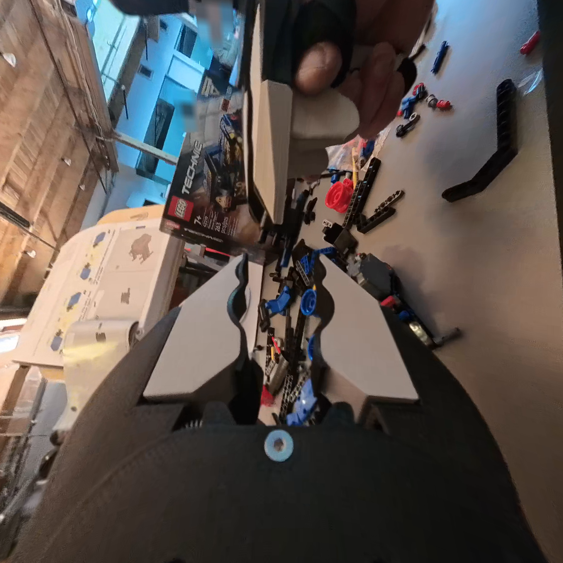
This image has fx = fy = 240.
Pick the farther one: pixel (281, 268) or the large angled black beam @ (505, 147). The more distant is pixel (281, 268).
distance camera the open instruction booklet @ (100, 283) It's roughly 43.2 cm from the lens.
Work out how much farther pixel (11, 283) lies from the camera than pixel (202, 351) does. 454.6 cm behind.
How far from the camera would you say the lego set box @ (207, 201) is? Roughly 35.3 cm.
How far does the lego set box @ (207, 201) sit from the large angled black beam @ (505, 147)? It's about 32.6 cm.
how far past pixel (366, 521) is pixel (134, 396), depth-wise Pixel (134, 396) is 2.2 cm farther back.
